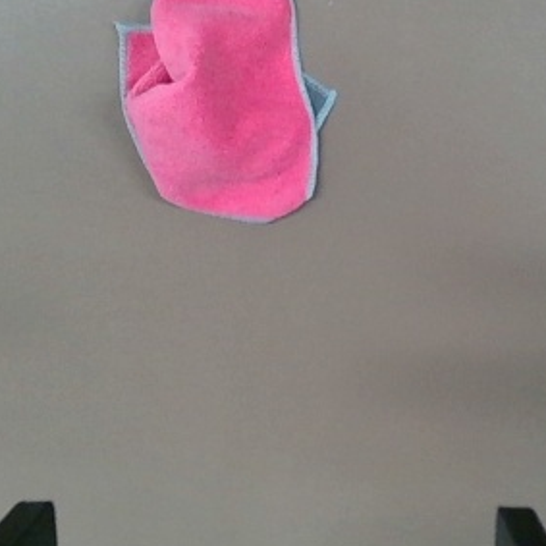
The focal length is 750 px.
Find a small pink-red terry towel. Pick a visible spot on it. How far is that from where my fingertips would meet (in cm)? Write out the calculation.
Where the fingertips would meet: at (283, 521), depth ~ 16.4 cm
Small pink-red terry towel: at (222, 110), depth ~ 52.1 cm
Forward = object depth - fingertip depth = 52.1 - 16.4 = 35.7 cm
Right of the fingertips ~ -6.6 cm
Down from the fingertips ~ -15.7 cm
Distance = sqrt(forward**2 + right**2 + down**2) = sqrt(35.7**2 + (-6.6)**2 + (-15.7)**2) = 39.6 cm
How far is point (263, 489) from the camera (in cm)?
62.7
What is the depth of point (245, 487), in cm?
62.7
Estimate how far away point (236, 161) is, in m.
0.544
